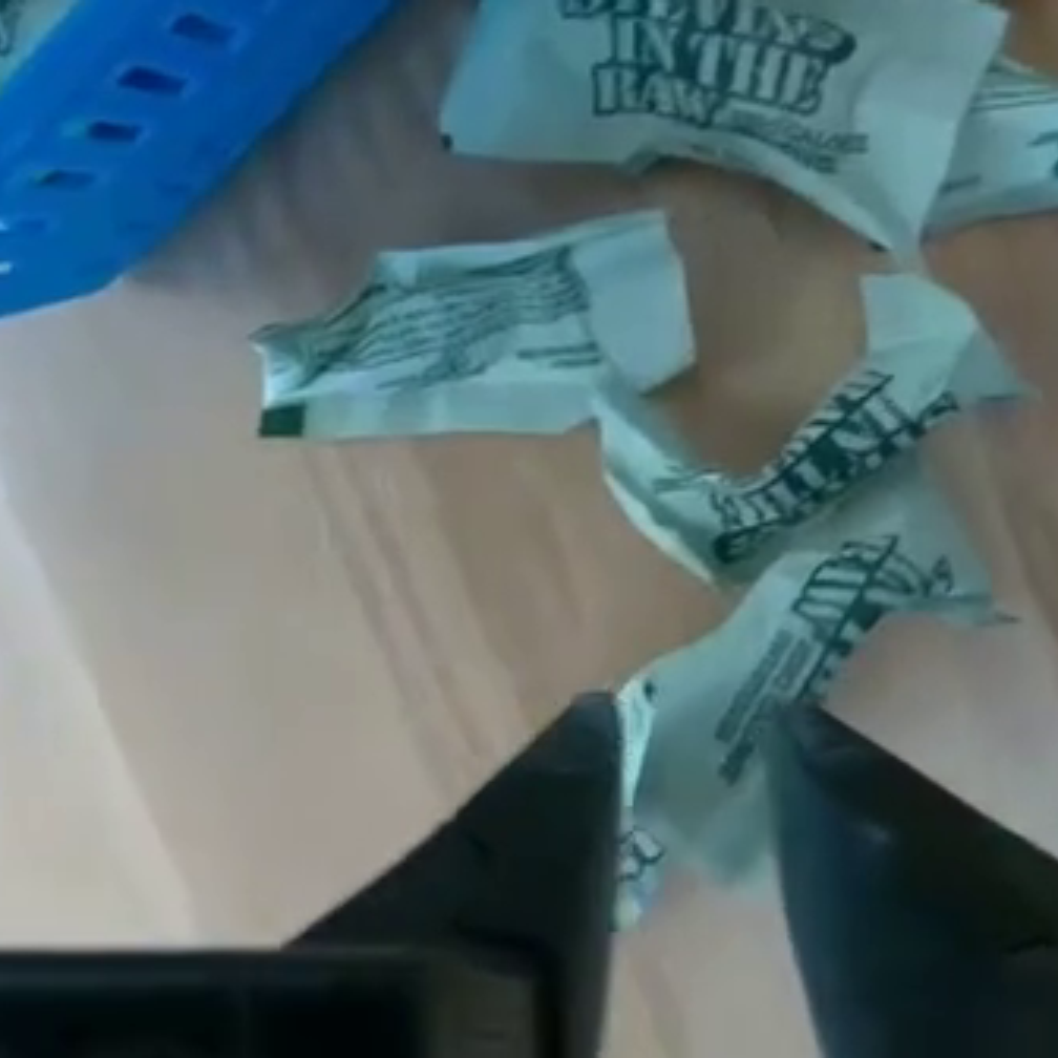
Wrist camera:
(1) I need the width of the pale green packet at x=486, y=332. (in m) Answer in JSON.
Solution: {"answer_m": 0.024}
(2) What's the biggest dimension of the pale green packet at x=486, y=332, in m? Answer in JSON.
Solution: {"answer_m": 0.056}
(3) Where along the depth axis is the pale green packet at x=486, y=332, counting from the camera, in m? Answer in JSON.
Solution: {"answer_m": 0.131}
